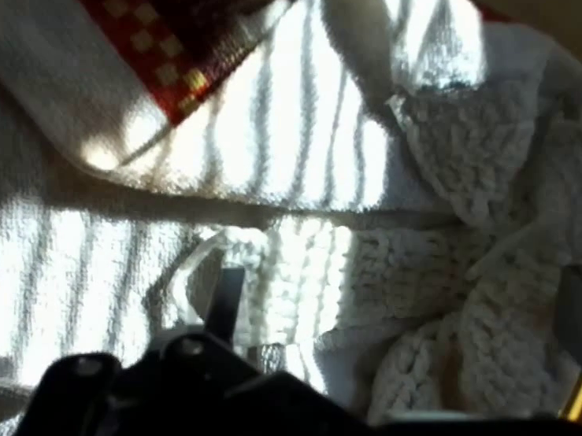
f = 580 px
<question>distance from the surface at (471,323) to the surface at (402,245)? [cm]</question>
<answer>4.3 cm</answer>
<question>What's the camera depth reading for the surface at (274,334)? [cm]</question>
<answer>22.5 cm</answer>
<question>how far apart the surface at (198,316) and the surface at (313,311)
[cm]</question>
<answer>4.6 cm</answer>
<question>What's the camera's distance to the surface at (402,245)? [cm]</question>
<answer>24.3 cm</answer>
